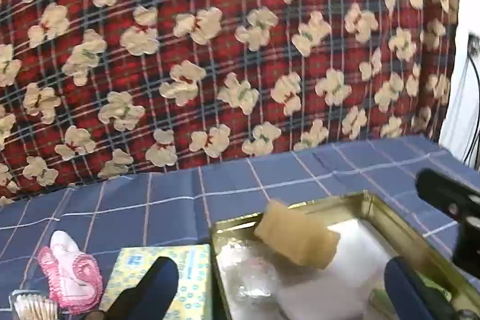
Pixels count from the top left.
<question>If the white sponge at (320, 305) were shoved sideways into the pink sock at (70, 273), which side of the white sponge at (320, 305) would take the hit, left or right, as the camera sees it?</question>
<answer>left</answer>
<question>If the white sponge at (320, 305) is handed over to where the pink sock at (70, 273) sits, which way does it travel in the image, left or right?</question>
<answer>left</answer>
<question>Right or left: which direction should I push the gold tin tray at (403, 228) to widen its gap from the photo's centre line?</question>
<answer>right</answer>
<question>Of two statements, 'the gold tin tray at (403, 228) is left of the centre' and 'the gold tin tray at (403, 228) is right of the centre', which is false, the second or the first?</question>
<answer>the first</answer>
